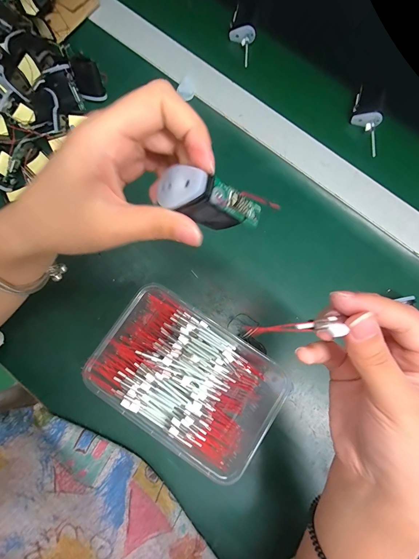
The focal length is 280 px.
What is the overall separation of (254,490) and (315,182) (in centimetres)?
35.8

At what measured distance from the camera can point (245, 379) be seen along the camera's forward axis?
30.4 centimetres

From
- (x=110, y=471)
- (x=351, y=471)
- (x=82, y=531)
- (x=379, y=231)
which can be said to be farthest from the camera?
(x=379, y=231)

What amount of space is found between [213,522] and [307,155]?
0.42 meters

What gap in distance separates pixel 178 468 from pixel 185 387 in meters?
0.10

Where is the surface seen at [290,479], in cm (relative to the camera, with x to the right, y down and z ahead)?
(8.4, 20.9, 29.4)

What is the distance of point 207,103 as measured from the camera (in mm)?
373

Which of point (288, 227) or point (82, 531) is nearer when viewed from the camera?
point (82, 531)

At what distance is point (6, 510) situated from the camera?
186 millimetres

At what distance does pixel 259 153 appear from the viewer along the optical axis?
1.185 ft

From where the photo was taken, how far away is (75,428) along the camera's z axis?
11.12 inches

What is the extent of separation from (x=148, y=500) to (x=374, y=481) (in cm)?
19.2

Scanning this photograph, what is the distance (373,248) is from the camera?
13.06 inches

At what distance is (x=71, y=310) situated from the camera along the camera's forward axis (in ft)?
1.03

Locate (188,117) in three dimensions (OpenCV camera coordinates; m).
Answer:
(-0.009, -0.072, 0.125)

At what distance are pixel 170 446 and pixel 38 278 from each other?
0.584ft

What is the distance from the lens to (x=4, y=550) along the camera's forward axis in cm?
17.2

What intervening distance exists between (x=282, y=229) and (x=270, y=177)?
0.07 metres

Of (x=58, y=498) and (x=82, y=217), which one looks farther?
(x=58, y=498)

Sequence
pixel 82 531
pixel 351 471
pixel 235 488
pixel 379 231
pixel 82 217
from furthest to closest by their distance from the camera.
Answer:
pixel 379 231
pixel 235 488
pixel 82 531
pixel 351 471
pixel 82 217

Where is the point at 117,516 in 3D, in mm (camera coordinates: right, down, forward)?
(-75, 193, 229)

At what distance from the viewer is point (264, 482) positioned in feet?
0.98

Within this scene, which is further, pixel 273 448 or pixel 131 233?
pixel 273 448
